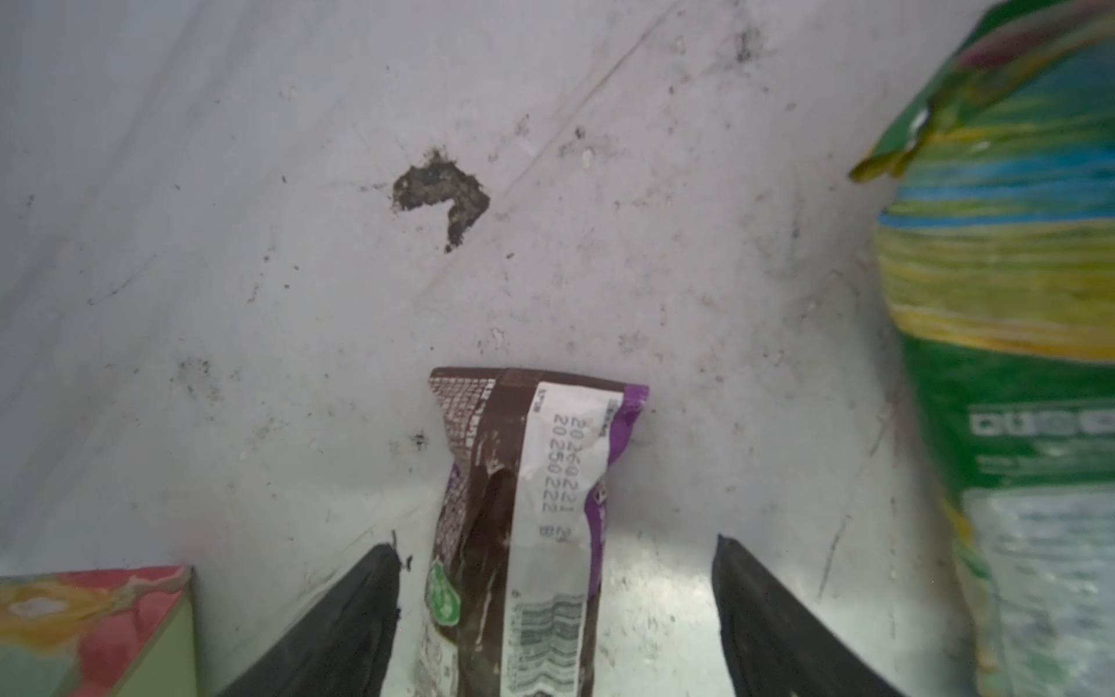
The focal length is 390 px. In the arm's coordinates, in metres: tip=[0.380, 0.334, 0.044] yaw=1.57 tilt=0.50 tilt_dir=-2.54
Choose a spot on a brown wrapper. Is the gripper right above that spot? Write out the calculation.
Brown wrapper: at (519, 484)
Spot straight below the gripper: (547, 558)
Gap right in the image: about -0.007 m
Gap up in the image: about 0.017 m
Image right, in the arm's axes = (cos(yaw), sin(yaw)) = (cos(1.57), sin(1.57)) = (0.001, 1.000)
Image up, in the arm's axes = (-sin(yaw), cos(yaw)) = (-1.000, 0.001)
Move = gap right * image right + gap up * image up = -0.007 * (0.001, 1.000) + 0.017 * (-1.000, 0.001) = (-0.017, -0.007) m
Target = tip + move = (0.380, 0.334) + (-0.017, -0.007) = (0.363, 0.327) m
Length of the move = sqrt((-0.017)^2 + (-0.007)^2) = 0.018 m
Lined up (within 0.02 m)? 0.018 < 0.02, so yes
